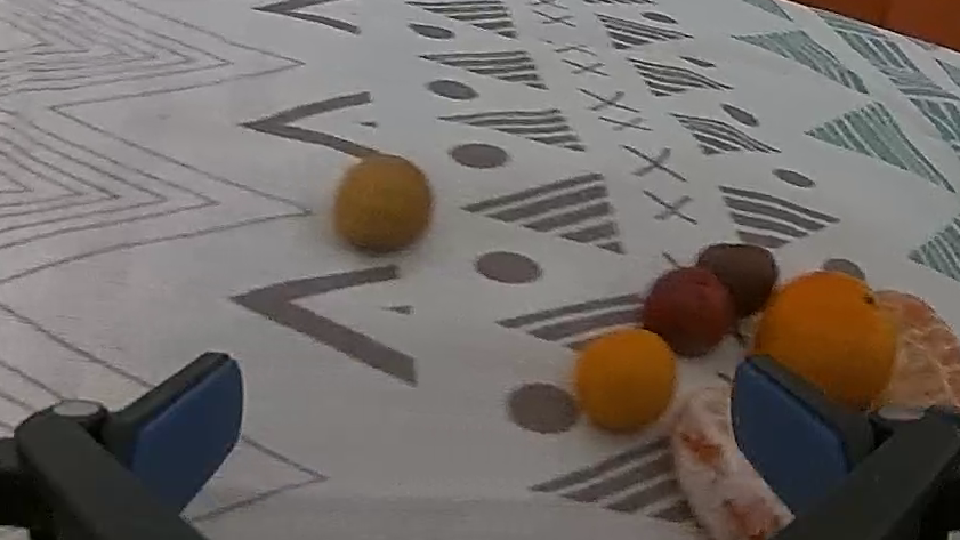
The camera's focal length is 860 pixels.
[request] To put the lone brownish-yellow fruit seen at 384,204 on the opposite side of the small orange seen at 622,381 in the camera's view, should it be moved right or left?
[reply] Right
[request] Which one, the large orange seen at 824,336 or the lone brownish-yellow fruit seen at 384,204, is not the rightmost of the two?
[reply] The lone brownish-yellow fruit
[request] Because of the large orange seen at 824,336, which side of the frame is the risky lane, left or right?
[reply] Right
